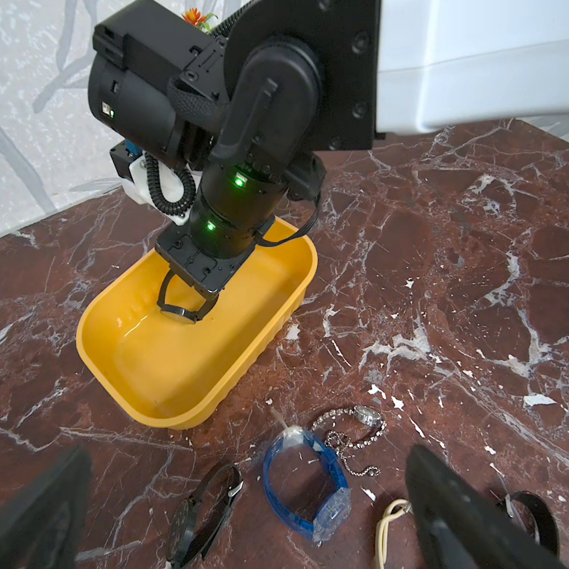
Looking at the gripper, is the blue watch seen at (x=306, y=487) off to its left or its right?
right

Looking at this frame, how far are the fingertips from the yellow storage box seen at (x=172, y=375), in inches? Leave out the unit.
10.4

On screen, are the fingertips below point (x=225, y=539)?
no

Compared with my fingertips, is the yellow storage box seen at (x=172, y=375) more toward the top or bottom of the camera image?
top

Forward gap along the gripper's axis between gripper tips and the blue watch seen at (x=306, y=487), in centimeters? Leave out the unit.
11.4

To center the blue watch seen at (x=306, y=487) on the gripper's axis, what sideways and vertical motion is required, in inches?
right by 1.9, down by 7.6

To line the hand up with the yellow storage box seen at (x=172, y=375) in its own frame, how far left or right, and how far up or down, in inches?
left by 3.3, down by 5.9

